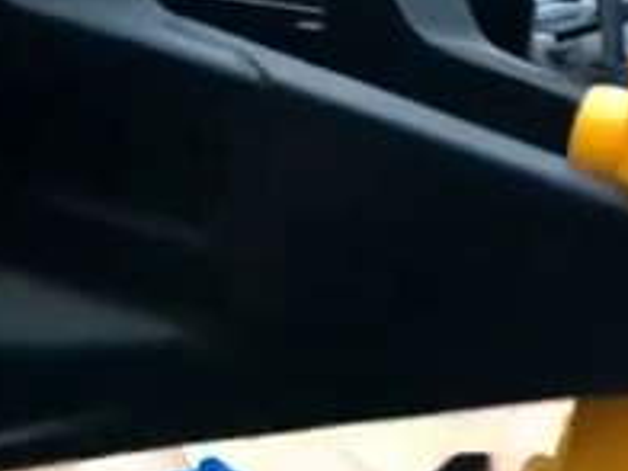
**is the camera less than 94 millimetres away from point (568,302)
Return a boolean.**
true

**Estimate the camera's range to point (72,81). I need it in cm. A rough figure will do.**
9 centimetres

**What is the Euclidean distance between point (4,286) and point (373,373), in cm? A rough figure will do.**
4 centimetres

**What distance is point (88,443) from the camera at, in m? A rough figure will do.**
0.09 metres

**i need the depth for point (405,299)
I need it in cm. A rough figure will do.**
8 centimetres

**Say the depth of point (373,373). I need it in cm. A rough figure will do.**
8 centimetres

